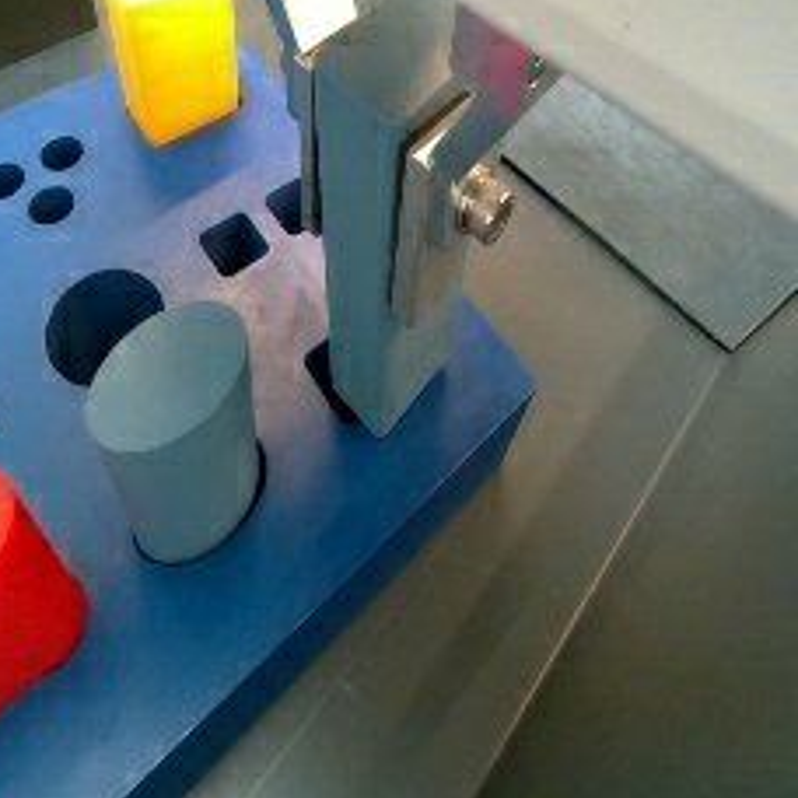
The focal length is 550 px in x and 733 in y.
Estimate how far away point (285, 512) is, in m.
0.176
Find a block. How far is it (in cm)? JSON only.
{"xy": [173, 29], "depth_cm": 23.0}
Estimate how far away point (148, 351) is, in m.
0.140
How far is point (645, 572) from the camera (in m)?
0.204
